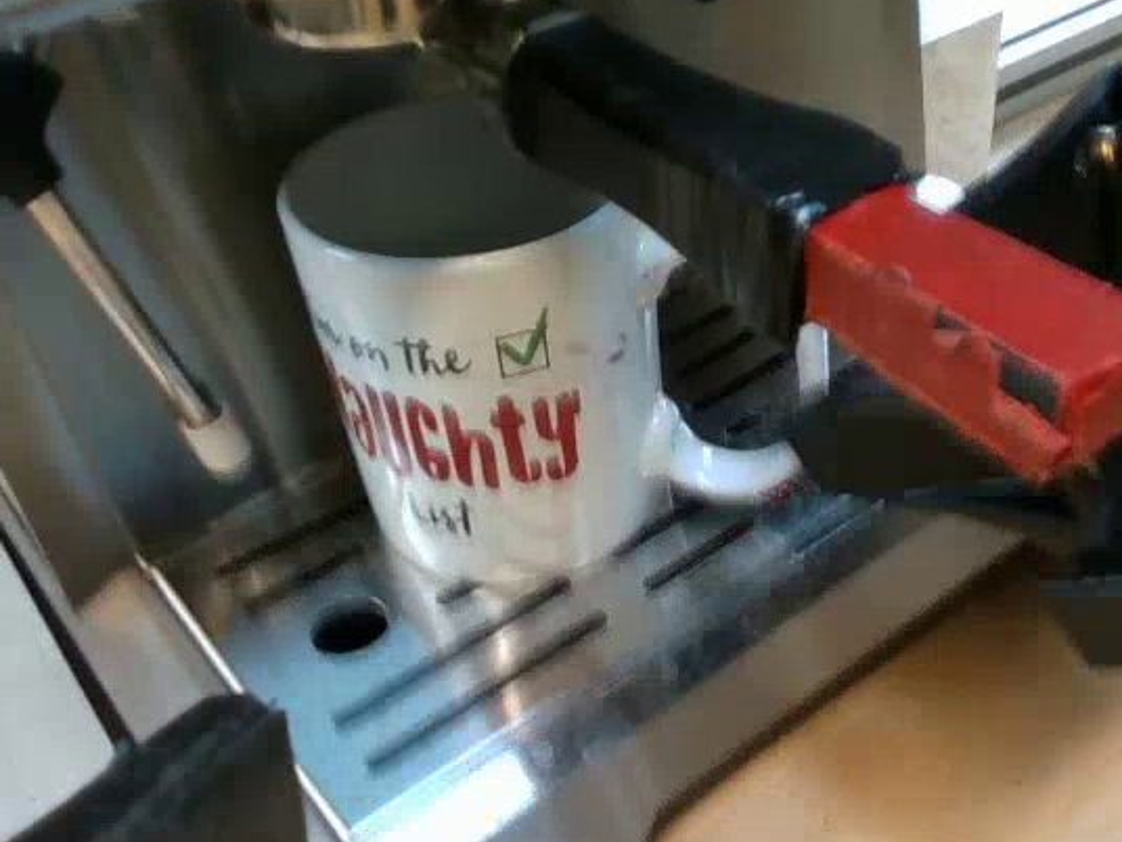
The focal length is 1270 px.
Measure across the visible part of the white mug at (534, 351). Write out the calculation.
Physical size: about 11.6 cm
Opposite edges: (440, 101), (610, 552)
Size in the image = sqrt((610 - 440)^2 + (552 - 101)^2) = 482 px
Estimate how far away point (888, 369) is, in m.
0.172
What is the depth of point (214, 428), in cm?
31.9
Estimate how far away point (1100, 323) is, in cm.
15.5
